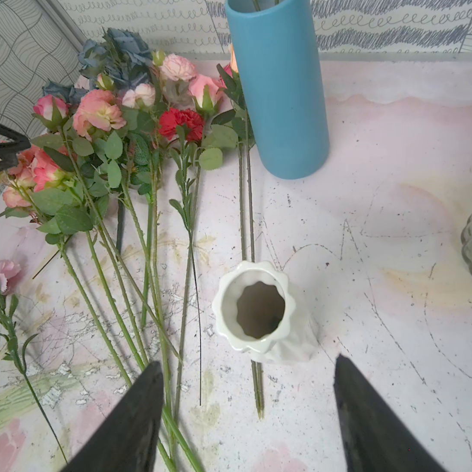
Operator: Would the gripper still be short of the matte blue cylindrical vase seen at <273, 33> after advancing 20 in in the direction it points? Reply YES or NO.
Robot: NO.
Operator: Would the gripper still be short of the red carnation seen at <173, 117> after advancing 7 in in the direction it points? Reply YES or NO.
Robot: YES.
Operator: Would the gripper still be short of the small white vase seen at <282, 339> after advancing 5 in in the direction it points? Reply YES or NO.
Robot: NO.
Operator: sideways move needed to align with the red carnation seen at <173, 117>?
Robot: 0.113 m to the left.
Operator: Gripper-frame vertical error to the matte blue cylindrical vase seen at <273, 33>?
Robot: 0.103 m up.
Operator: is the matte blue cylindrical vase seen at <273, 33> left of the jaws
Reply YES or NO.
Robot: NO.
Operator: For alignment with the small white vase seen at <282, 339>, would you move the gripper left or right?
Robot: Right.
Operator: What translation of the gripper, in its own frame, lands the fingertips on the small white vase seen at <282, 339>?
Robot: 0.020 m to the right, 0.047 m down, 0.054 m forward.
